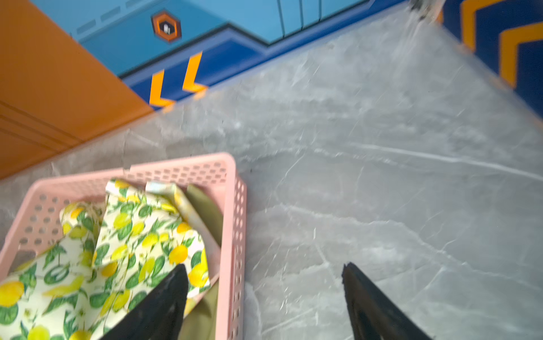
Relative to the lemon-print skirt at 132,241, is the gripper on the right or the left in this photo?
Right.
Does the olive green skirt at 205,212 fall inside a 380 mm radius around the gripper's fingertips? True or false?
True.
